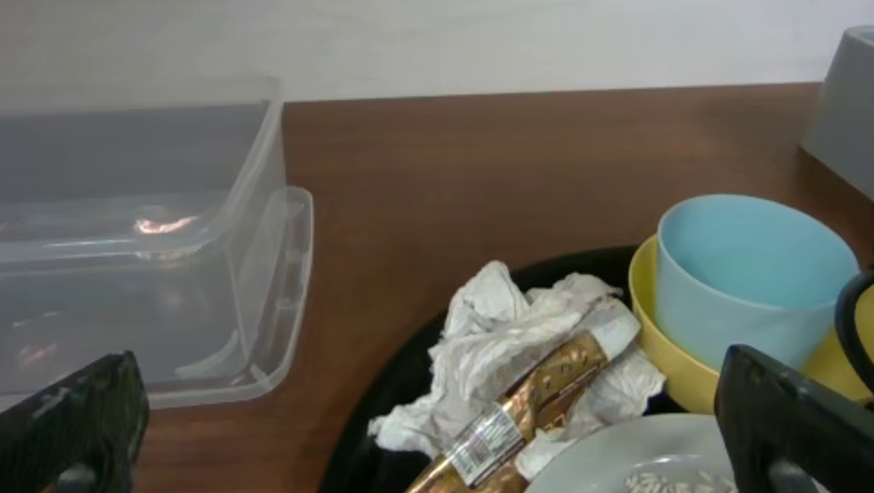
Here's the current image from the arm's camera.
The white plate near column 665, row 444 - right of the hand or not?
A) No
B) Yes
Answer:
B)
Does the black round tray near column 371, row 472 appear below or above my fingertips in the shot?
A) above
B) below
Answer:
B)
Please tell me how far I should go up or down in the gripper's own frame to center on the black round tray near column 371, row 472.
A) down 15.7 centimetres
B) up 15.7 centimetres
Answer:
A)
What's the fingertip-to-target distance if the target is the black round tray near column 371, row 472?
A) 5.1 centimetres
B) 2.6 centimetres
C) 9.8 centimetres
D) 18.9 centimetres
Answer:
D)
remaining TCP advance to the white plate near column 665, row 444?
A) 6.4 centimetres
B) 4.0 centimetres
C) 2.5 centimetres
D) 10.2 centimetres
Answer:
D)
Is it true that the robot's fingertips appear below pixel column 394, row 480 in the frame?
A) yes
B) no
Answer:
B)
